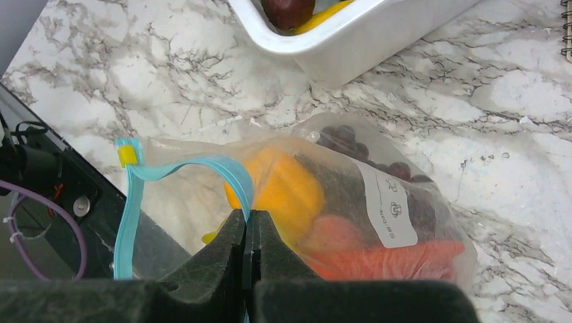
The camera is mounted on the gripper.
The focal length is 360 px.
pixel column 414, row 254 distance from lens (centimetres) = 29.4
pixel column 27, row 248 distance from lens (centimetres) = 50.8
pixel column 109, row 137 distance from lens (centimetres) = 50.4
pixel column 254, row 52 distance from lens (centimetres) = 45.4
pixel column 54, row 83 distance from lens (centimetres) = 56.5
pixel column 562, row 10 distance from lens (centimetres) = 35.6
